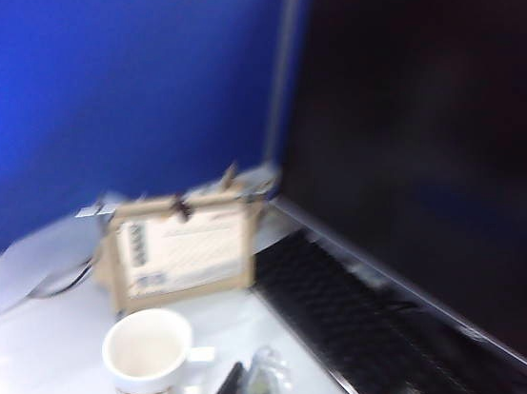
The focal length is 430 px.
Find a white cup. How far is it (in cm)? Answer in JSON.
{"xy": [150, 361], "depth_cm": 47.4}
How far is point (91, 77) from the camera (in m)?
0.599
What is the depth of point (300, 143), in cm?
55.6
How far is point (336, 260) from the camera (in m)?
0.689
